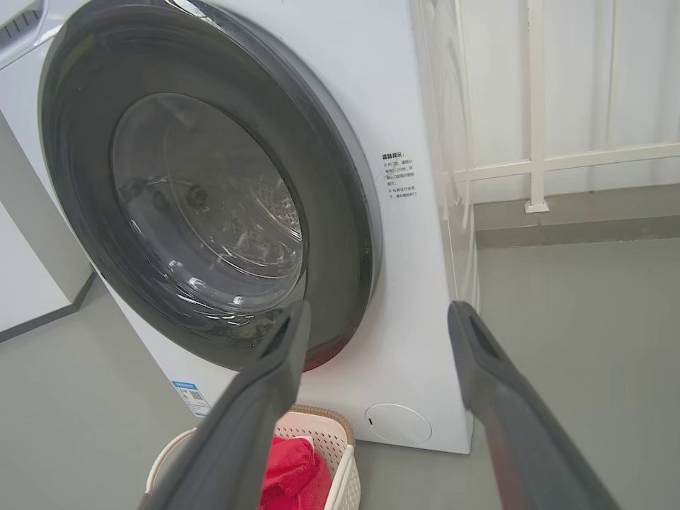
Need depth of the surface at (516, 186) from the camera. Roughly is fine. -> 102 centimetres
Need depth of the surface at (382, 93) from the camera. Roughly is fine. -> 31 centimetres
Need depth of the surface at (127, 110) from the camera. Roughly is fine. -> 42 centimetres
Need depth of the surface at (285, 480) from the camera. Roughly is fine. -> 45 centimetres
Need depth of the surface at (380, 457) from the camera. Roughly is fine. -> 53 centimetres
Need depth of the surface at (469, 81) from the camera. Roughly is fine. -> 92 centimetres
